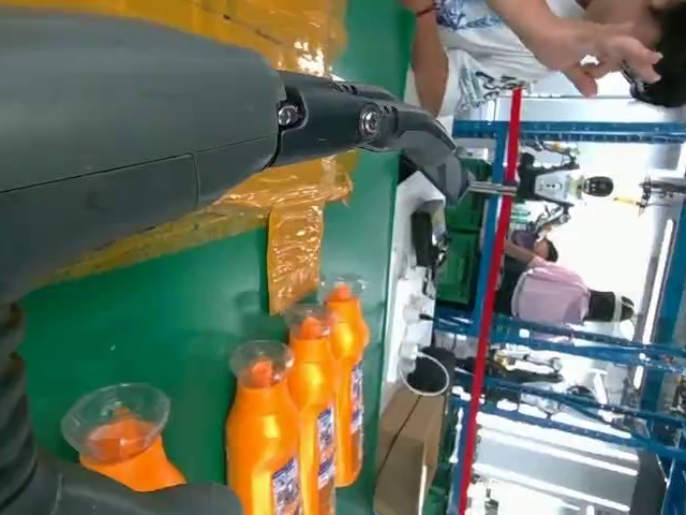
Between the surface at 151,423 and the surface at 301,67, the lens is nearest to the surface at 151,423.
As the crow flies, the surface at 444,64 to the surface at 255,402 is 0.758m.
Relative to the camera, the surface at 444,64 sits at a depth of 0.913m.
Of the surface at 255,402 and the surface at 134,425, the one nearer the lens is the surface at 134,425.
